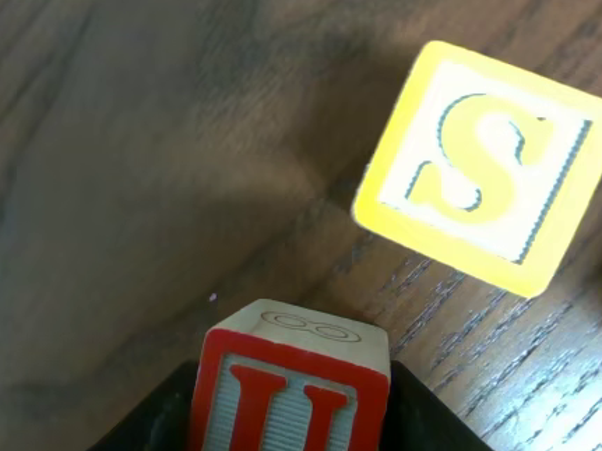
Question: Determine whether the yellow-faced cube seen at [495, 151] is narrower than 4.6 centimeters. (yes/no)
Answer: Yes

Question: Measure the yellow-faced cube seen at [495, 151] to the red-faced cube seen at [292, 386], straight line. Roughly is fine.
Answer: Approximately 5 centimeters

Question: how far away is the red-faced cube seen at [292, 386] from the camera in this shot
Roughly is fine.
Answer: Approximately 7 centimeters

